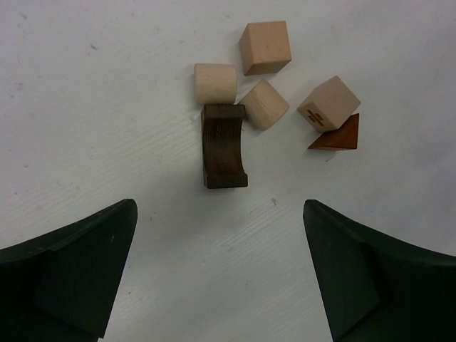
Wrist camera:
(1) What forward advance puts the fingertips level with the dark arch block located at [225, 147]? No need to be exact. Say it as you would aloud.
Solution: eight centimetres
